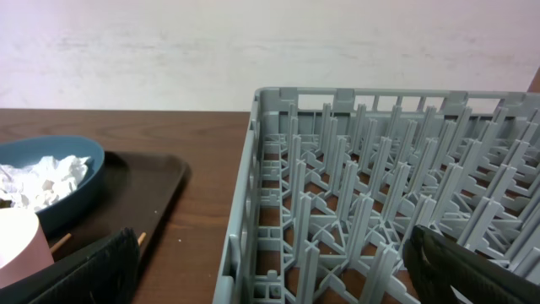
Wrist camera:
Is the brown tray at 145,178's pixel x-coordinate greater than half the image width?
No
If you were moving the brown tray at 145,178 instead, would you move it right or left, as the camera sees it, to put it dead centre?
Right
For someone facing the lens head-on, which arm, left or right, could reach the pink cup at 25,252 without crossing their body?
Right
